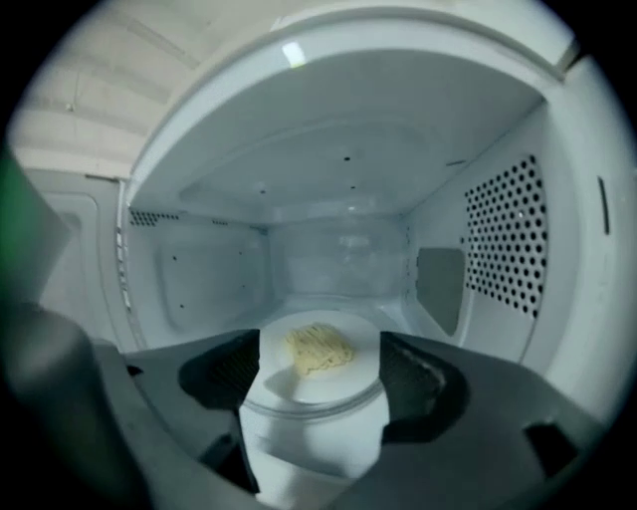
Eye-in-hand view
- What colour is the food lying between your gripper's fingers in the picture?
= The food is pale yellow.
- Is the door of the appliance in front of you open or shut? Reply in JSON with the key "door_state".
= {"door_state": "open"}
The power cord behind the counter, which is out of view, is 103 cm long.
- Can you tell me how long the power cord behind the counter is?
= The power cord behind the counter is 103 cm long.
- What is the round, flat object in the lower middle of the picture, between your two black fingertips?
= It is a plate with some food on it.
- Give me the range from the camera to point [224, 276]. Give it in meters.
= 0.204
